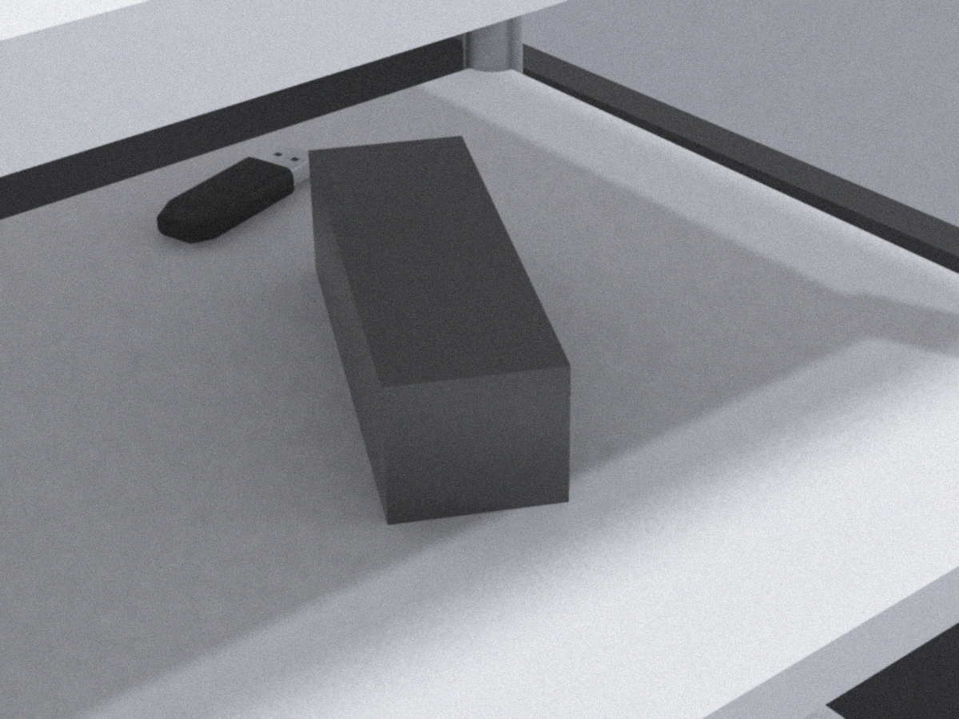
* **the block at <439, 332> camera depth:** 0.366 m
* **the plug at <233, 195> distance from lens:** 0.467 m
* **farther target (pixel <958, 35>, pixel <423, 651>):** pixel <958, 35>
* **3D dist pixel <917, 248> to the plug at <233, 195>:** 0.385 m
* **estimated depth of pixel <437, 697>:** 0.323 m
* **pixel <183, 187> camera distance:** 0.488 m
